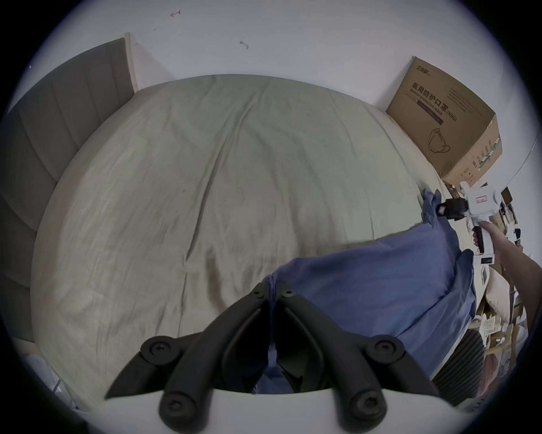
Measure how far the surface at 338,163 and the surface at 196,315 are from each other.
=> I get 33.6 cm.
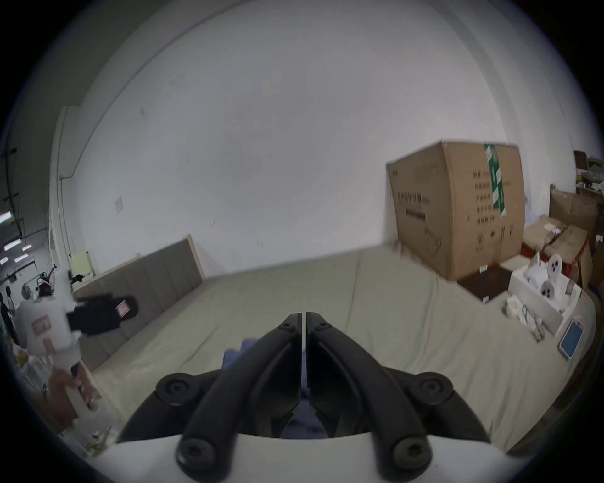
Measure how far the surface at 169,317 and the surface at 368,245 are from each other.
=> I get 129.8 cm.
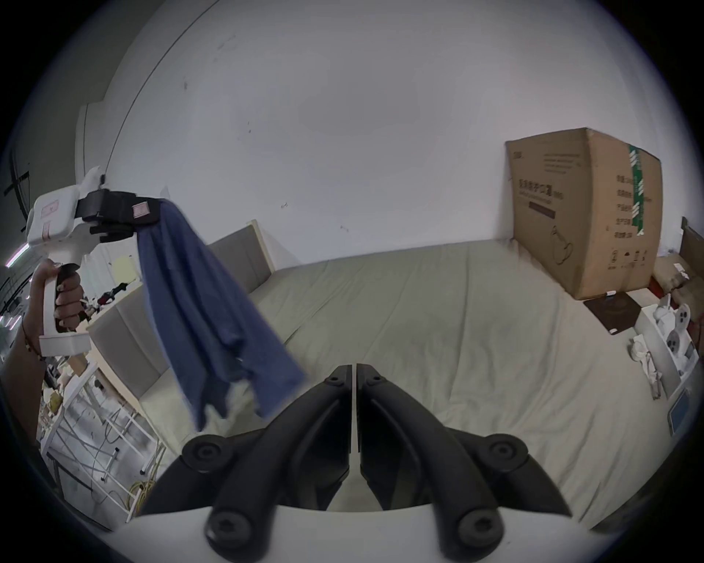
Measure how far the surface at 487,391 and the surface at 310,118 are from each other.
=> I get 131.0 cm.
